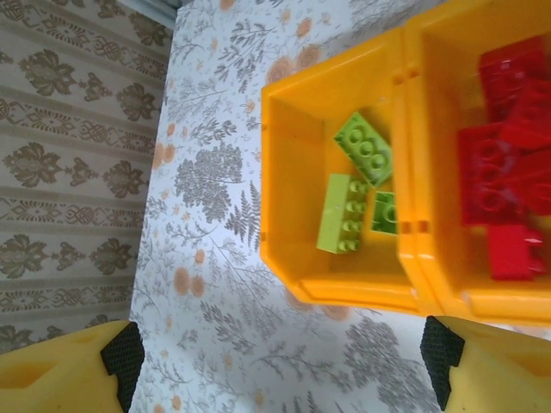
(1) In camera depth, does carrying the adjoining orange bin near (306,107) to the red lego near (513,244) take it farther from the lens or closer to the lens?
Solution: closer
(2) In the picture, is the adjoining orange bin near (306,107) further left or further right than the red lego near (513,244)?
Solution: left
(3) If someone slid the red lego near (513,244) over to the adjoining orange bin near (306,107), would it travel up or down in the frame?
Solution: up
